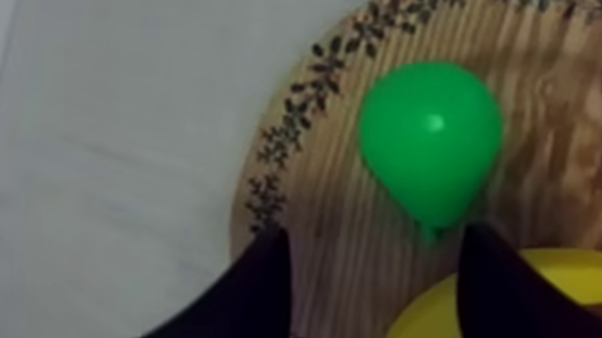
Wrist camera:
Find the depth of the pear. -> Approximately 27.3 centimetres.
What gripper opening do I need for the pear? -> Approximately 6.8 centimetres.
